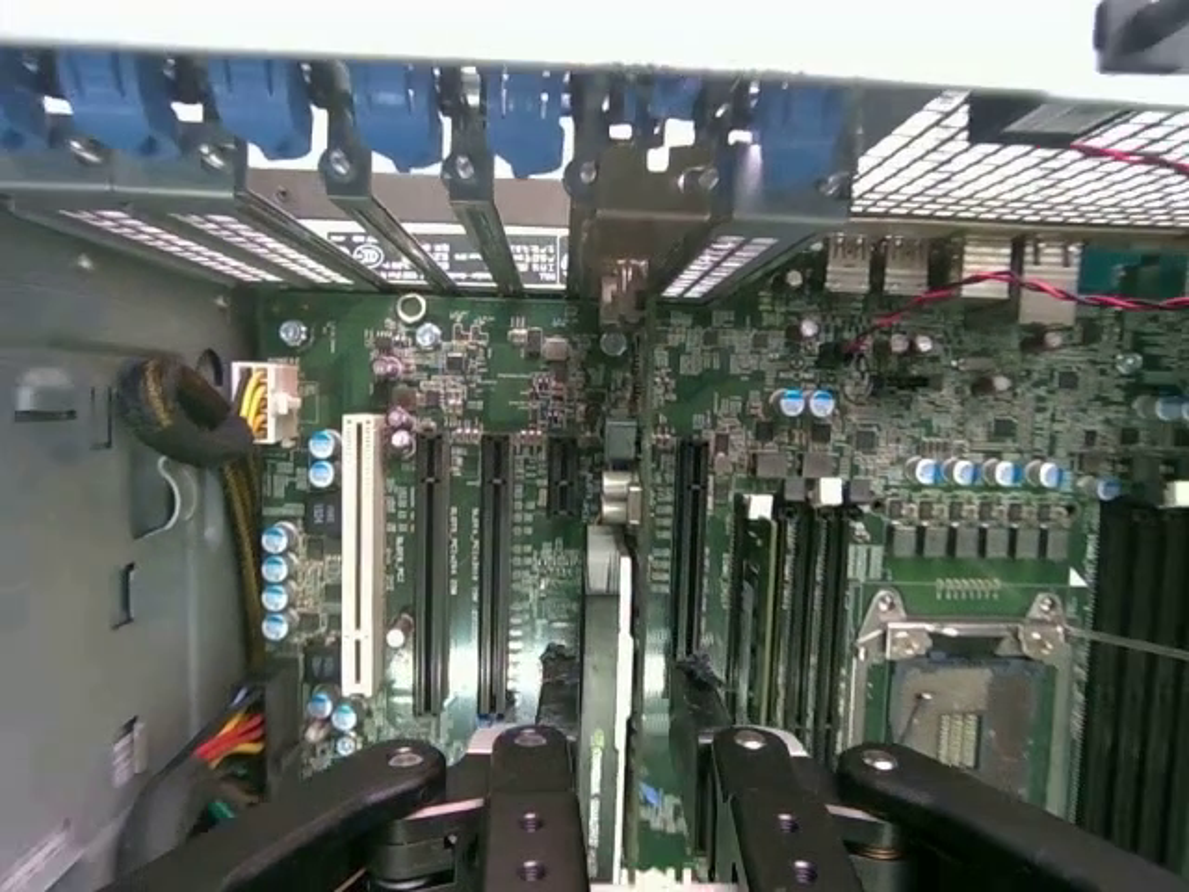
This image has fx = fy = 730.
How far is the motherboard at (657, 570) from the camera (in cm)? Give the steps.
Real span ≈ 27.2 cm
Edges: (265, 597), (1097, 540)
Span in pixels = √((1097 − 265)² + (597 − 540)²) = 834 px
Distance from the camera = focal length × real span / span in pixels = 730 × 27.2 / 834 = 23.8 cm
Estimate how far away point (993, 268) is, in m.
0.207
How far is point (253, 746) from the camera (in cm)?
20.8
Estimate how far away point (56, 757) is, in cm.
15.1
